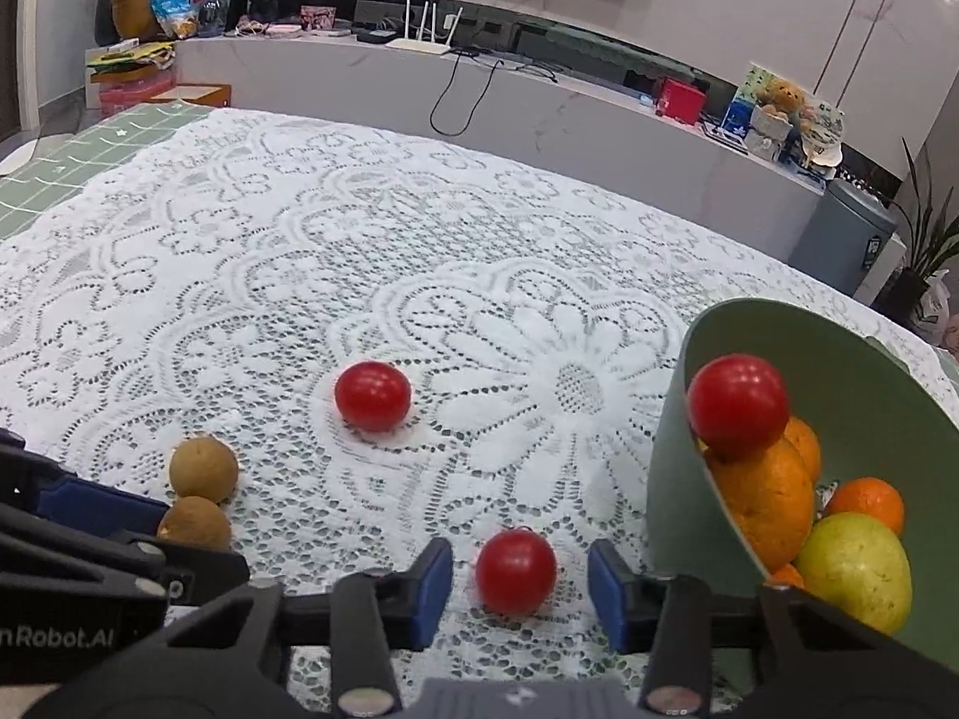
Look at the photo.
Is the width of the red fruit above 40 millimeters? Yes or no? no
What's the z-distance of the green bowl from the camera? Roughly is fine. ~211 millimeters
